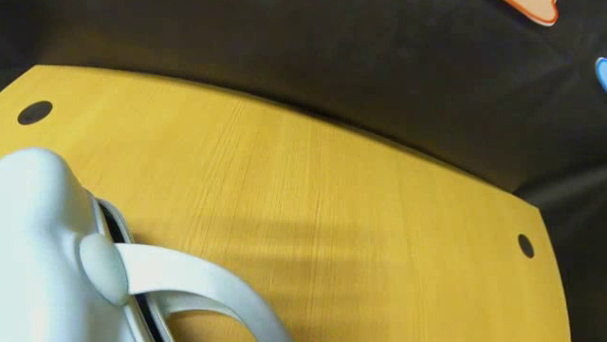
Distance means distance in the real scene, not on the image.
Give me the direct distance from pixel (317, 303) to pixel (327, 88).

About 0.315m.

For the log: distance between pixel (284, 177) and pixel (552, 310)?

~0.561m

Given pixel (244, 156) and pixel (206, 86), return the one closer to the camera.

Should be pixel (244, 156).

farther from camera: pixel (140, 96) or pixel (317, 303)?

That would be pixel (140, 96).

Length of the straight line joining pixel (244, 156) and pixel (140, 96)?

Close to 0.195m.

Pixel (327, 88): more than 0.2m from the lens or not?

yes

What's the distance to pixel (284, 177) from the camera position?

Pixel (284, 177) sits about 0.358m away.

